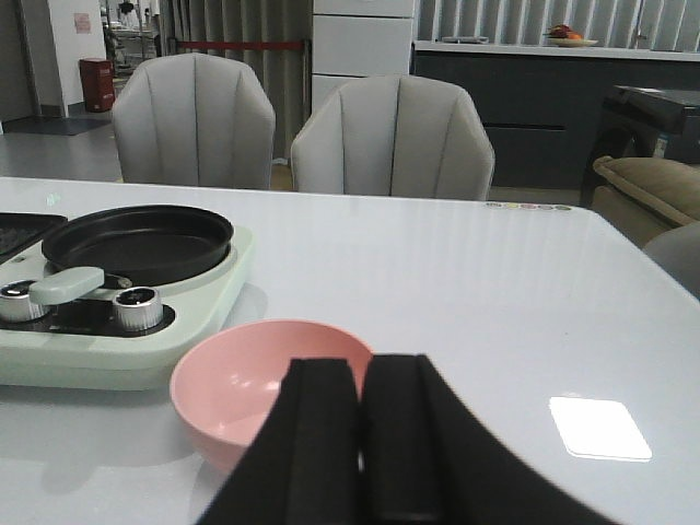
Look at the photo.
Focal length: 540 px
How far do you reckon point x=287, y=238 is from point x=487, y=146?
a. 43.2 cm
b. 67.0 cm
b

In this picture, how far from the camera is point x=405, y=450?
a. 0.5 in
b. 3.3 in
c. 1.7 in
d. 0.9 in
b

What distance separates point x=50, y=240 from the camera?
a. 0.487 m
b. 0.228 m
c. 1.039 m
a

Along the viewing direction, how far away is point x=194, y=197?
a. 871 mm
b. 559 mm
a

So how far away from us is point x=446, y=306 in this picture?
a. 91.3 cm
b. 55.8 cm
b

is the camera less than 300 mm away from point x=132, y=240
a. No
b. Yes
a

